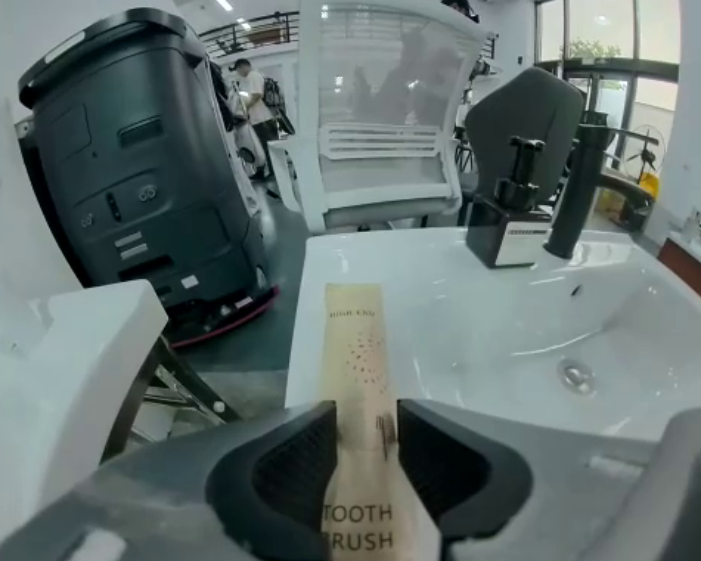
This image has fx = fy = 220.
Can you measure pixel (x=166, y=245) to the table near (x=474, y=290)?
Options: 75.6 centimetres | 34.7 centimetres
75.6 centimetres

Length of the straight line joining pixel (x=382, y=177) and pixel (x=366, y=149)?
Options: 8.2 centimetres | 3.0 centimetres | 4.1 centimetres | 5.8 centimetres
8.2 centimetres

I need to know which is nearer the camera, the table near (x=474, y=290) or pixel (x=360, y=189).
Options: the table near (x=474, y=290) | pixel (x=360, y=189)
the table near (x=474, y=290)

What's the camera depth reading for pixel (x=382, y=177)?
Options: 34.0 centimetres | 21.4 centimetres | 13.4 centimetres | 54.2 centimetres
54.2 centimetres

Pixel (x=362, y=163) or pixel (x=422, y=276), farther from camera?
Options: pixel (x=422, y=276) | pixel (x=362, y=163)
pixel (x=362, y=163)

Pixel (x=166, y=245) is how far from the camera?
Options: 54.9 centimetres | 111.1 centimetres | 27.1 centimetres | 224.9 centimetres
54.9 centimetres

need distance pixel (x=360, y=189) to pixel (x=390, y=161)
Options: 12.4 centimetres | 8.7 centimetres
12.4 centimetres

